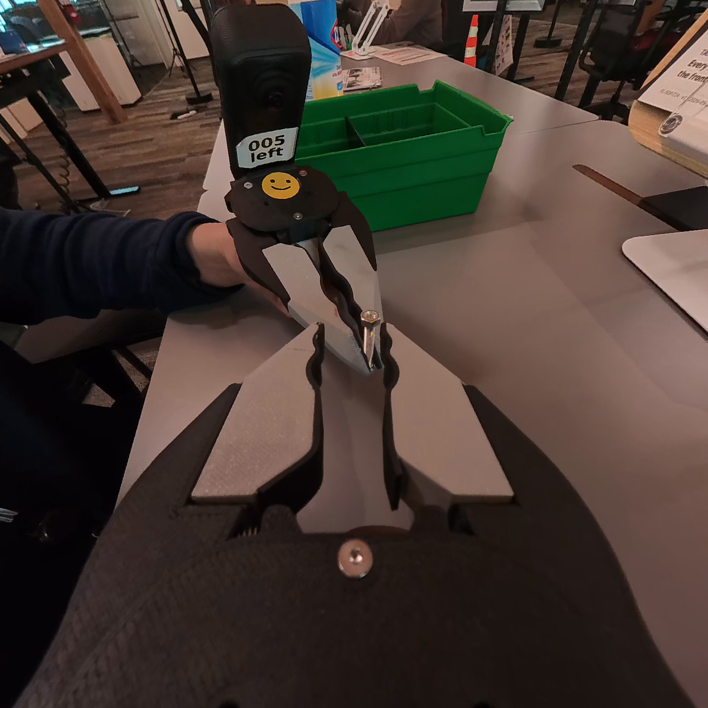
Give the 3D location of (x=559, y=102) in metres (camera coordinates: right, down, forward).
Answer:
(0.439, -0.536, 0.634)

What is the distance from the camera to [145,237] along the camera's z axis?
0.964 feet

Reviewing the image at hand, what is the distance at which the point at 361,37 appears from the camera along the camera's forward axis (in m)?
1.187

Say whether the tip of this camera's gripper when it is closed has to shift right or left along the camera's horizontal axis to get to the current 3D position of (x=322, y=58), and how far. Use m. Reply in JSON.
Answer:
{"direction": "left", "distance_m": 0.058}

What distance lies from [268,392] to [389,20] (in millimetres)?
1836

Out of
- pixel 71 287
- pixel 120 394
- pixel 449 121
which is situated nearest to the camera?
pixel 71 287

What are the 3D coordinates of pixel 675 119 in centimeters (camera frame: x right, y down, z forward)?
(24.0, -17.5, 22.1)

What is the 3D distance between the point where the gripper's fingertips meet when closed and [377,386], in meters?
0.106

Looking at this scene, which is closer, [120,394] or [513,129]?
[120,394]

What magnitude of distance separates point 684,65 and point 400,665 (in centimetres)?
41.7

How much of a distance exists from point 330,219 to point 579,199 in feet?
1.263

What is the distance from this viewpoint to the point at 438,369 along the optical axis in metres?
0.102

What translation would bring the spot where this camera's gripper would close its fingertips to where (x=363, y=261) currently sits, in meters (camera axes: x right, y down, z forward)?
(0.007, -0.047, 0.043)

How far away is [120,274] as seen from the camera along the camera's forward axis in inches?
12.02

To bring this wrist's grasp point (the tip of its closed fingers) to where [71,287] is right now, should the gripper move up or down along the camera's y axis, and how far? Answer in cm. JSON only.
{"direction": "up", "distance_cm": 5.7}

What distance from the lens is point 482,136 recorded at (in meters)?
0.317

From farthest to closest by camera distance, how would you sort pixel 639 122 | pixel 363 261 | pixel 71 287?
pixel 71 287
pixel 639 122
pixel 363 261

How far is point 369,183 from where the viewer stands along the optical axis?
333 mm

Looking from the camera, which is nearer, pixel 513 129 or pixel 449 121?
pixel 449 121

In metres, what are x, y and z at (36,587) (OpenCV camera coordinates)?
(-0.239, 0.176, 0.223)

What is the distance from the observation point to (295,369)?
0.101m

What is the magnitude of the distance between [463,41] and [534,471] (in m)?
2.474

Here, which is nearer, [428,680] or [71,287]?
[428,680]

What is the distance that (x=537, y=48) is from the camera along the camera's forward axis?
13.650ft

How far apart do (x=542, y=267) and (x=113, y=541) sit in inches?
15.14

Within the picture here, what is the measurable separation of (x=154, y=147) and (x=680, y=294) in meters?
4.314

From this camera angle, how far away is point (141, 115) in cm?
401.3
